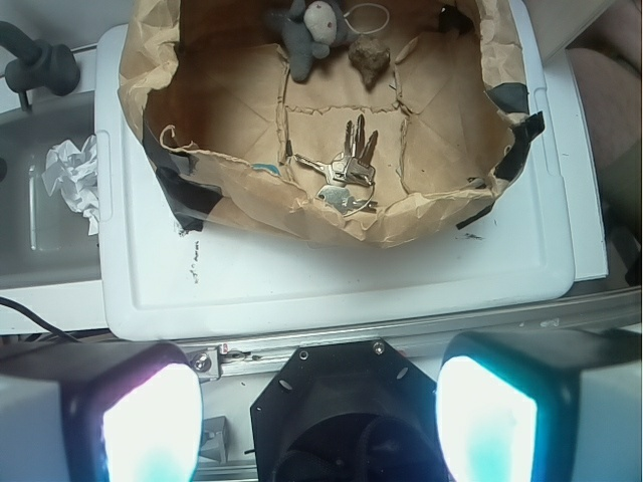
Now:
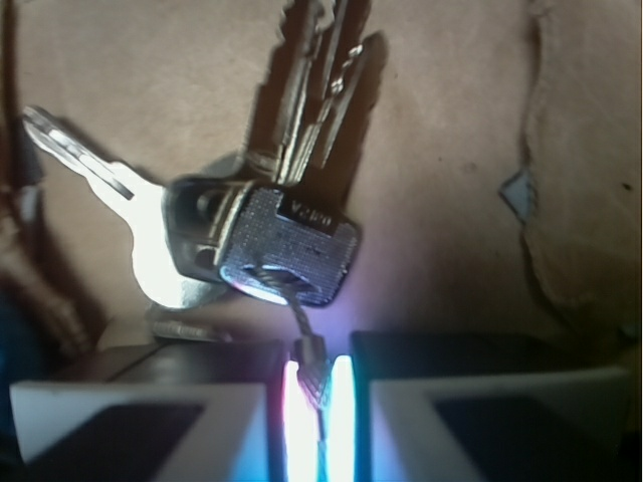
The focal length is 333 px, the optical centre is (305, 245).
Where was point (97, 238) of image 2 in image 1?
[303, 171]
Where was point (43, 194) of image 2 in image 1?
[290, 159]
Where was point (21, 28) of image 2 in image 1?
[289, 119]
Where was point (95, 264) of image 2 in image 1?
[301, 177]
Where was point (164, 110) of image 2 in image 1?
[325, 145]
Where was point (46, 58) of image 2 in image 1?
[296, 128]
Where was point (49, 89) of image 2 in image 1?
[296, 135]
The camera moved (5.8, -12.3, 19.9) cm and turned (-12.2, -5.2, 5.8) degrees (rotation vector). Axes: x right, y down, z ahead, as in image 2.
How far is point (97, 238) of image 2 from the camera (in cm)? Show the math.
Same point in image 1: (303, 171)
Lens distortion: small
Corrected for the turn = (303, 171) rotated by (12.2, 5.2, -5.8) degrees = (322, 90)
Disparity in x = 322 − 97 = 225 px
Pixels from centre = 322 − 305 = 17 px
Depth = (focal length × move right − pixels from centre × move ahead) ÷ disparity = (333 × 5.8 − 17 × 19.9) ÷ 225 = (1931.4 − 338.3) ÷ 225 = 1593.1 ÷ 225 = 7.1 cm
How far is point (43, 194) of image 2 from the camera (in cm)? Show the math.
Same point in image 1: (290, 159)
Lens distortion: too large to triangulate
Depth by eye ≈ 6.7 cm
